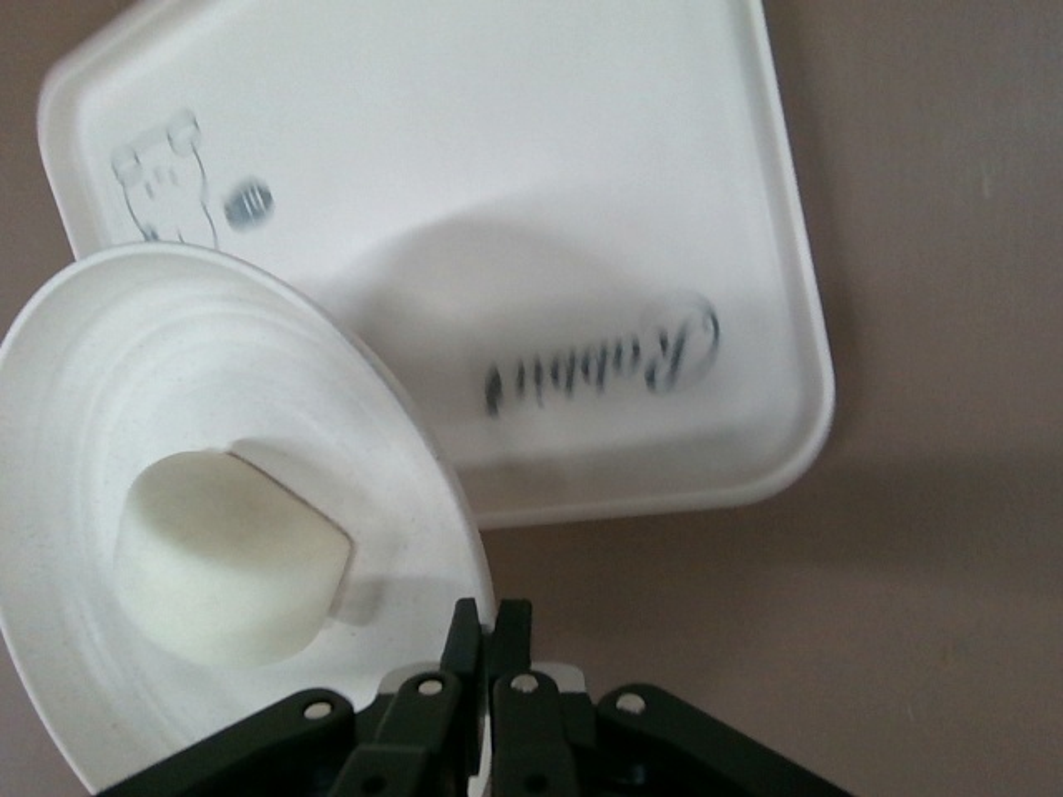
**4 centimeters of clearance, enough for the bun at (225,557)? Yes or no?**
No

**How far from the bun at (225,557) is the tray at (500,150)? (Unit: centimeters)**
Roughly 14.7 centimeters

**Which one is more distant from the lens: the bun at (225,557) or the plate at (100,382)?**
The plate

